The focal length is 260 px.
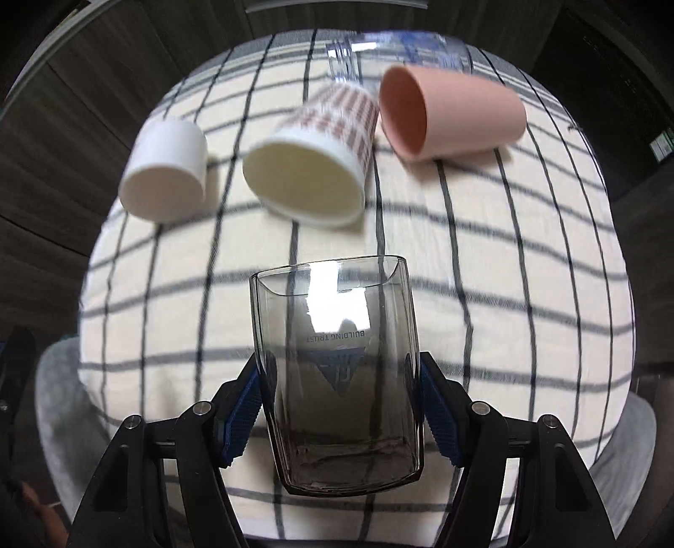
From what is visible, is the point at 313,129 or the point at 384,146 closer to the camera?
the point at 313,129

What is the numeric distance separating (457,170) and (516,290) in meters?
0.10

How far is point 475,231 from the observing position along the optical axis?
16.7 cm

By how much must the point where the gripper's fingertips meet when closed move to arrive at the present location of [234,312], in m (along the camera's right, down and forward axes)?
(-0.072, -0.021, 0.033)

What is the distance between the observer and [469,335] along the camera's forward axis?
0.501 ft

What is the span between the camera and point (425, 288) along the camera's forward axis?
160mm

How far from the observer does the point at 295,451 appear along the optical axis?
8.3cm

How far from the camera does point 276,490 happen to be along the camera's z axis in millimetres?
135

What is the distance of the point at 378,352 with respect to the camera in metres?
0.09

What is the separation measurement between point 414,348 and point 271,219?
13.4 centimetres

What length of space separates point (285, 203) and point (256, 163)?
1.45 inches

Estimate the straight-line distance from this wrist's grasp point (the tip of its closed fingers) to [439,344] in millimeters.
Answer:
65

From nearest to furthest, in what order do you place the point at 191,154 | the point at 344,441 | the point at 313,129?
the point at 344,441, the point at 313,129, the point at 191,154

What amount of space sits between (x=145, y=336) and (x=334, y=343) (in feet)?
0.56

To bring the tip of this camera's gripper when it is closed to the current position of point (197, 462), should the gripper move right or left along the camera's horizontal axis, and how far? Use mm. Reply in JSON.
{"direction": "left", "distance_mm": 39}

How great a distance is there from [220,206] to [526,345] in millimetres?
251

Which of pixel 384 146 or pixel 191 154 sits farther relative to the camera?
pixel 384 146

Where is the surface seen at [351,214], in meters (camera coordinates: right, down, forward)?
(0.006, -0.044, 0.150)

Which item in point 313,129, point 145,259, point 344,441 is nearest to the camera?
point 344,441

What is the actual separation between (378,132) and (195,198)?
0.15m

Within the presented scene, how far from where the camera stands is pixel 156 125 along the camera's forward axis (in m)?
0.13

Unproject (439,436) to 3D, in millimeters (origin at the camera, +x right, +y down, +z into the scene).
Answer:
(34, 50, 75)

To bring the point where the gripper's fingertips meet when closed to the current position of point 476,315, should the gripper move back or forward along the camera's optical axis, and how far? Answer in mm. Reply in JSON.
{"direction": "forward", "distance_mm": 26}

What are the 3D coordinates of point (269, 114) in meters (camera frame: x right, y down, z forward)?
(-0.068, -0.165, 0.198)

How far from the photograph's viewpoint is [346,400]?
0.09 metres

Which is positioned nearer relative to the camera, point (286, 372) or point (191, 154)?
point (286, 372)

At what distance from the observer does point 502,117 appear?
132mm
